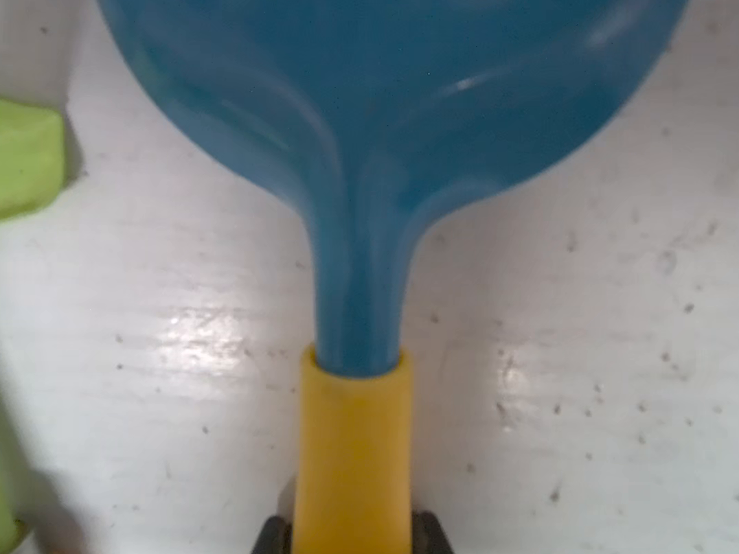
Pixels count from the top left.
Point to the table.
<681, 366>

What distance separates point <426, 298> from the camera?
0.083 meters.

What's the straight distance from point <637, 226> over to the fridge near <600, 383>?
Fridge not found.

How far is point <159, 463> from me, looking through this camera?
0.090 meters.

